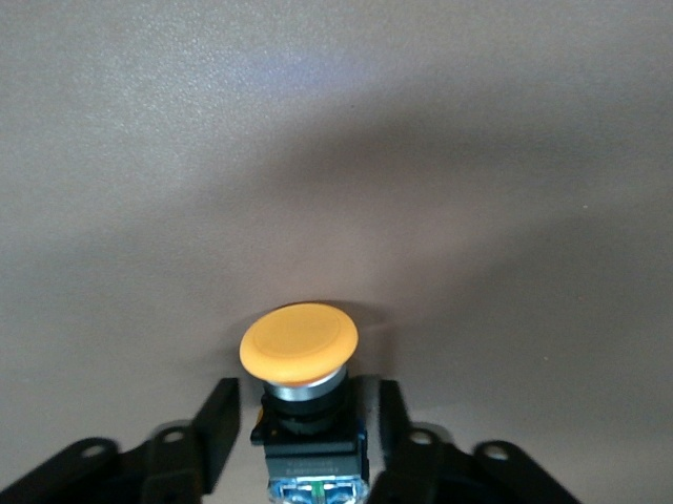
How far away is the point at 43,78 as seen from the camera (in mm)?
130

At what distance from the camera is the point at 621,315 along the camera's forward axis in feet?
0.485

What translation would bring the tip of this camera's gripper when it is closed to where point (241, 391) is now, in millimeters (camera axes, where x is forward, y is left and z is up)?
(3, 29, 3)

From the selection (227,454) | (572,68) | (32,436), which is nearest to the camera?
(572,68)

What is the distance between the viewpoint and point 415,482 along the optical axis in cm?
9.0

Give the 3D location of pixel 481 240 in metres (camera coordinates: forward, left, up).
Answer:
(0.141, -0.049, 0.004)

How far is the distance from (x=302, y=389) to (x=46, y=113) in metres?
0.124

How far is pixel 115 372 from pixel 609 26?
21.3cm

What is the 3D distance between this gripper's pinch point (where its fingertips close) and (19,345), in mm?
122

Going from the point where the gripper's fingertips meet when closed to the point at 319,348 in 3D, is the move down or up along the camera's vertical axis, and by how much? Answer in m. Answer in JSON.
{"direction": "up", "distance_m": 0.030}

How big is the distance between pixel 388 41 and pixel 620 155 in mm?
83

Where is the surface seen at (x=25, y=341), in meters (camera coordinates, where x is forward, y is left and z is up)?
(0.164, 0.128, -0.036)

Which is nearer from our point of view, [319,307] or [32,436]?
[319,307]

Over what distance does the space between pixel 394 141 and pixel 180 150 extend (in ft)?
0.234

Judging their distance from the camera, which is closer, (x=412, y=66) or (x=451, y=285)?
(x=412, y=66)

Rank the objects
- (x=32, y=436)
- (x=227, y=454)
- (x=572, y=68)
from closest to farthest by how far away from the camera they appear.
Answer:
(x=572, y=68), (x=227, y=454), (x=32, y=436)

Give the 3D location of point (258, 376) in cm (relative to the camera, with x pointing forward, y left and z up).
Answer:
(12.7, 2.5, -3.9)

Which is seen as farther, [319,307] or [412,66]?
[319,307]

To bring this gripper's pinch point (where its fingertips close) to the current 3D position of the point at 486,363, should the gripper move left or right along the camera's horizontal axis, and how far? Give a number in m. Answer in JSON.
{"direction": "right", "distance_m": 0.068}

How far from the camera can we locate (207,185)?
0.457 feet

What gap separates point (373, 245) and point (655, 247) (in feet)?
0.318

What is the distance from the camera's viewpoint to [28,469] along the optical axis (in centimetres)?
18.8

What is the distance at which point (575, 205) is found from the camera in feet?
0.445

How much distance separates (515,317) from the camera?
150 mm

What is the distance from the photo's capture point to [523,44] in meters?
0.121

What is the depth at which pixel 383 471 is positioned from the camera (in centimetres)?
9.4

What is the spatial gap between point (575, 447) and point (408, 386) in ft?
0.251
